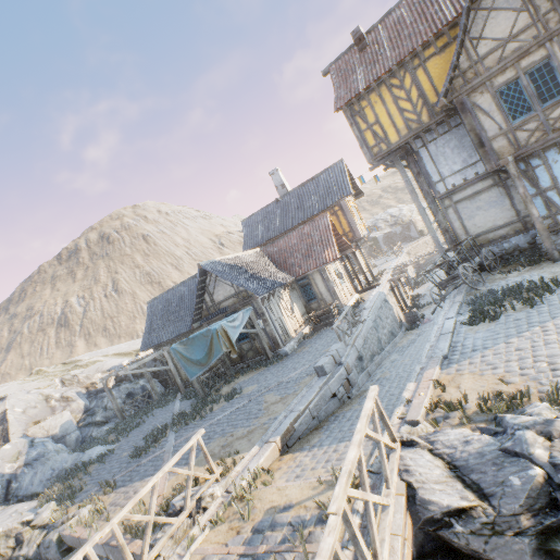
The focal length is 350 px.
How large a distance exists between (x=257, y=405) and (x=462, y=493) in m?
8.46

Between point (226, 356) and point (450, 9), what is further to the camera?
point (226, 356)

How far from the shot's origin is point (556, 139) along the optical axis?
1273 cm

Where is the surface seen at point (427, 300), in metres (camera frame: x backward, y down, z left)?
(-30.19, 1.78, -12.23)

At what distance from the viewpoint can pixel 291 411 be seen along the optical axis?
10.1 meters

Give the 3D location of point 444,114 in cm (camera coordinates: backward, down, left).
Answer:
(-1558, -701, -690)

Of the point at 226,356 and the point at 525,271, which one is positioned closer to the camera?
the point at 525,271

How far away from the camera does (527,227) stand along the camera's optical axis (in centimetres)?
1568

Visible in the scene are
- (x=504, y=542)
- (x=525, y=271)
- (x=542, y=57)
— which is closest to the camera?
(x=504, y=542)

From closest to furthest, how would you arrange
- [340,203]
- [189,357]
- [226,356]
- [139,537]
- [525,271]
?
[139,537]
[525,271]
[189,357]
[226,356]
[340,203]

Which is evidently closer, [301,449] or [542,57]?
[301,449]

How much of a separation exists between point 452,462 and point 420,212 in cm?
1434

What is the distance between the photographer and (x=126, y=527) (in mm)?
7879

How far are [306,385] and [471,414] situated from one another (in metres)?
6.36

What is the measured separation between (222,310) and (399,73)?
46.6 ft

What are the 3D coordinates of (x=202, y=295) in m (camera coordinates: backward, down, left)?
(-19.79, 0.90, 4.53)

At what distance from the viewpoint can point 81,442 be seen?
19.4 meters

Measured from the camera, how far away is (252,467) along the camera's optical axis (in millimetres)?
7905

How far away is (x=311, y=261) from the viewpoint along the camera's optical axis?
22317 mm

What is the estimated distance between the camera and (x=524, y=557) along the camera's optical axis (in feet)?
14.6

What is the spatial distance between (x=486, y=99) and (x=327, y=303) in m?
12.4

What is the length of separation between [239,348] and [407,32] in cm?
1705

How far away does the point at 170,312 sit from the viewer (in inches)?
893
